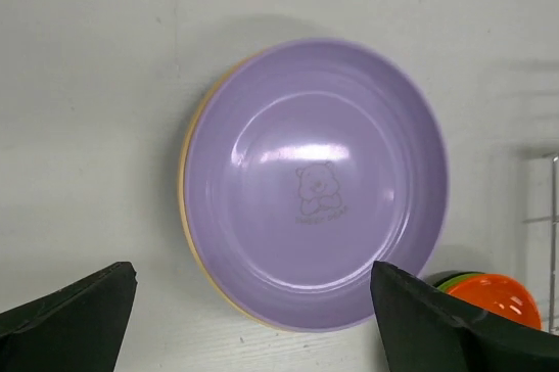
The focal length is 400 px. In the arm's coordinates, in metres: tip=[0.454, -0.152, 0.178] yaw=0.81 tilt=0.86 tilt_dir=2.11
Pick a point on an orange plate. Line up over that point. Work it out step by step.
Orange plate: at (500, 294)
Going straight down, the gripper lands at: (201, 238)
Gap right in the image ≈ 0.268 m
Gap up in the image ≈ -0.061 m
Image right, in the arm's axes = (cos(yaw), sin(yaw)) = (cos(0.81), sin(0.81)) = (0.689, 0.724)
Image up, in the arm's axes = (-sin(yaw), cos(yaw)) = (-0.724, 0.689)
Move = gap right × image right + gap up × image up = 0.268 × (0.689, 0.724) + (-0.061) × (-0.724, 0.689) = (0.229, 0.152) m
Target = tip + move = (0.454, -0.152) + (0.229, 0.152) = (0.683, 0.000) m
Length of the move = √(0.229² + 0.152²) = 0.275 m
Lined up already (within 0.02 m)? 0.275 ≥ 0.02, so no
